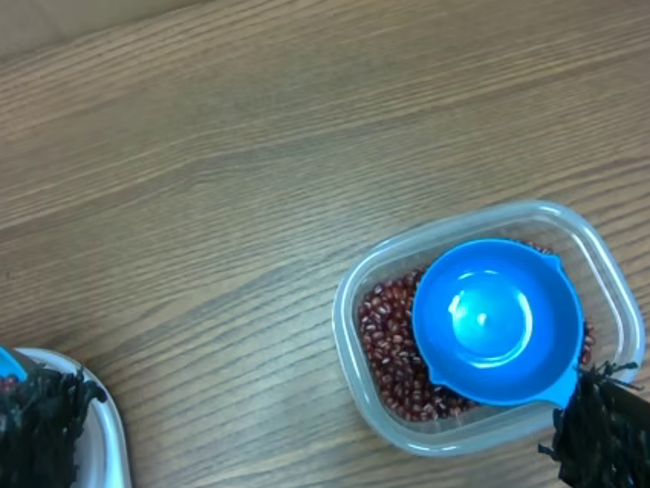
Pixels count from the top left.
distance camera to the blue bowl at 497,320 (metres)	0.290
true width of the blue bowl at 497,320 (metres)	0.087
